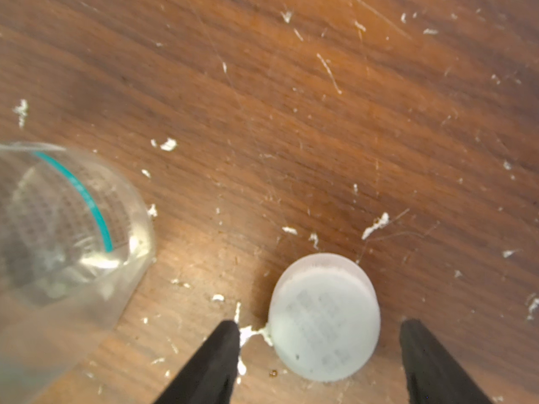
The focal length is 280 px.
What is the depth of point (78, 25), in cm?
10.8
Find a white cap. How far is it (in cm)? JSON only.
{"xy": [322, 318], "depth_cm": 10.0}
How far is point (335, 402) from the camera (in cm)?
11.2
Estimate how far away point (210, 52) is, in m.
0.11
